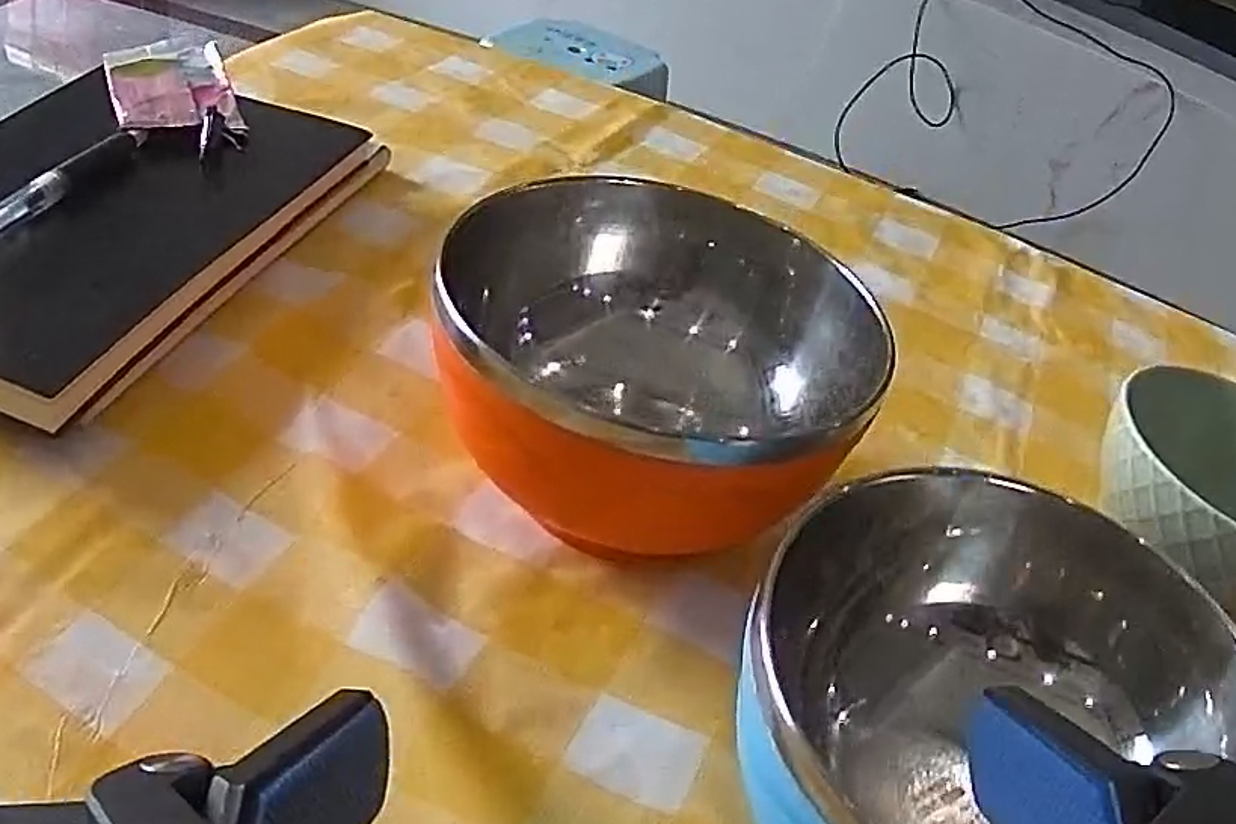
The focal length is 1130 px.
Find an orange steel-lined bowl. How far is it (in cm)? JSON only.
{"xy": [657, 368], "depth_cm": 33.0}
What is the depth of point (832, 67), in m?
1.516
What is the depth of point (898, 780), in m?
0.237
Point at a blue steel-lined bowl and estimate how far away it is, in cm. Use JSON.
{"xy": [888, 690], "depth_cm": 25.1}
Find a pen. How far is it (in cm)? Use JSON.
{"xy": [8, 218], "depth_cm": 32.9}
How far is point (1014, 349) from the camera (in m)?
0.474
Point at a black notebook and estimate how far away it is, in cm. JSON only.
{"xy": [83, 248], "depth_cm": 33.4}
